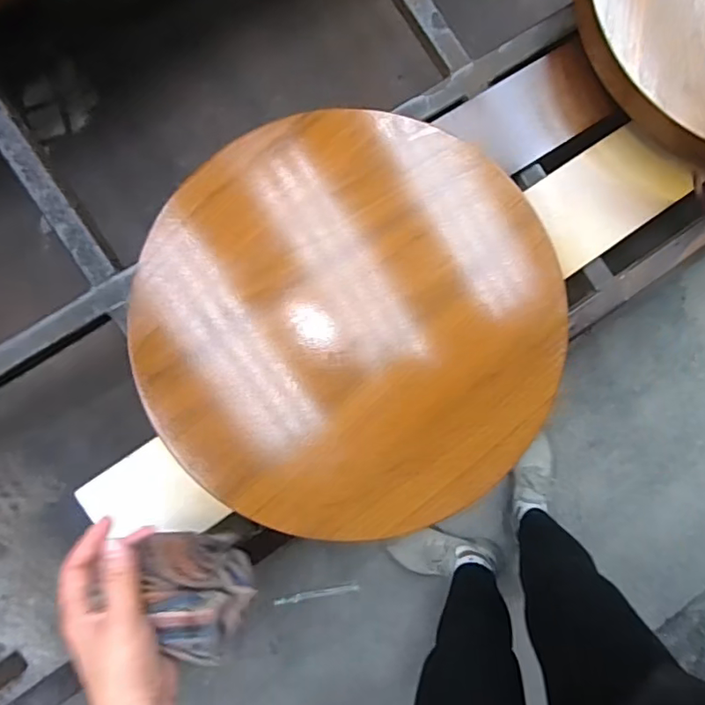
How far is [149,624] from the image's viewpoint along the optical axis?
47.2 cm

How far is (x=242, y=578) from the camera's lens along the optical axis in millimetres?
537

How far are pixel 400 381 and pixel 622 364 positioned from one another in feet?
2.989

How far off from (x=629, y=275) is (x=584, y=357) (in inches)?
27.44

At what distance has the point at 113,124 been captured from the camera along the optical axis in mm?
872

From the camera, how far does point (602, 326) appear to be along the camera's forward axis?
4.020 feet

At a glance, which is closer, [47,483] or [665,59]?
[665,59]

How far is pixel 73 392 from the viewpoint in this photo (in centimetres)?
85.6

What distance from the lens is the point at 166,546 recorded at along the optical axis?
49.9cm

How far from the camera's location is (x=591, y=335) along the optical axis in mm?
1241

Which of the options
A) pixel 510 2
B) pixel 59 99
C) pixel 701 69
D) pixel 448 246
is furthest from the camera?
pixel 59 99

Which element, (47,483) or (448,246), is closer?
(448,246)

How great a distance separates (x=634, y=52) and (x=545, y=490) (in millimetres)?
912

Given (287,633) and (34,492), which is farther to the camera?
(287,633)

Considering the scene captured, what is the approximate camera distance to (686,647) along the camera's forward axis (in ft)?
3.828

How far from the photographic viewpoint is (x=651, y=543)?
1.199 metres

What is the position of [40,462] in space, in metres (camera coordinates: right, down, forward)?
(-0.429, 0.154, 0.875)

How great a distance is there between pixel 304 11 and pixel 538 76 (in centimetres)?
42.3

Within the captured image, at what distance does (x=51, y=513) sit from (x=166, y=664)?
467 millimetres

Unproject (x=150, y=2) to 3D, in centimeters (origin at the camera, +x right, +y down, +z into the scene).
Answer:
(-28.7, -52.5, 84.1)

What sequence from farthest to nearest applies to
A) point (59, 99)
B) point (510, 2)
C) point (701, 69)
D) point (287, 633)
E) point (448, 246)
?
1. point (287, 633)
2. point (59, 99)
3. point (510, 2)
4. point (701, 69)
5. point (448, 246)

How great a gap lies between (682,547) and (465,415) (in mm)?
1006

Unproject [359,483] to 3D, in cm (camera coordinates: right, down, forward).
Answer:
(1.5, 12.4, 53.0)
